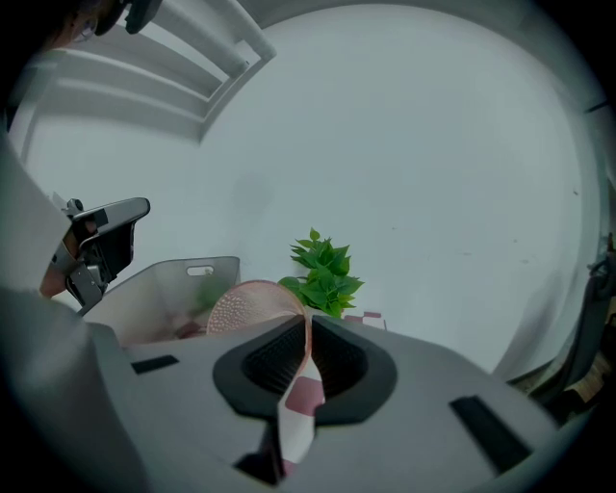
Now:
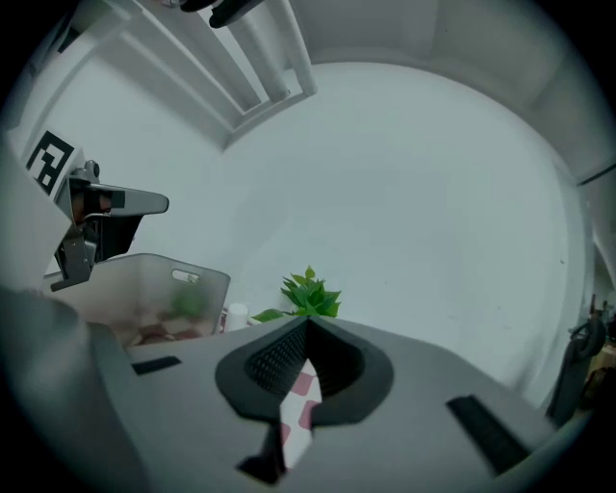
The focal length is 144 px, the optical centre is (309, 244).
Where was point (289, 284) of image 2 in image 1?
[297, 250]
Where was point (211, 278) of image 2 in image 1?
[223, 265]
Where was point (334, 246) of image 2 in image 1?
[333, 203]
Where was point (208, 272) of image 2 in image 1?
[219, 260]
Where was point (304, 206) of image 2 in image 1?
[294, 171]
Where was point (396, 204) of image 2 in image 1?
[388, 146]
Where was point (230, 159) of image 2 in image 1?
[208, 148]
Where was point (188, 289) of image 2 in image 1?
[207, 281]
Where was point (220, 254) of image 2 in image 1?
[228, 241]
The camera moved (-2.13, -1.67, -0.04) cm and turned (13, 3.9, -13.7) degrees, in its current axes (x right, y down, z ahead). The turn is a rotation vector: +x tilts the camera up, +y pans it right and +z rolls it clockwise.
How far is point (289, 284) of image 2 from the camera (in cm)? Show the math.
In image 1: (297, 250)
Lens distortion: small
With the camera's turn undone = (297, 250) rotated by (-13, -3.9, 13.7) degrees = (281, 279)
Parallax in x = 281 − 289 = -8 px, too small to triangulate
Depth by eye ≈ 44.5 cm
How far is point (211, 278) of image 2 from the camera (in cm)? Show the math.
In image 1: (223, 265)
Lens distortion: too large to triangulate
Depth by eye ≈ 35.0 cm
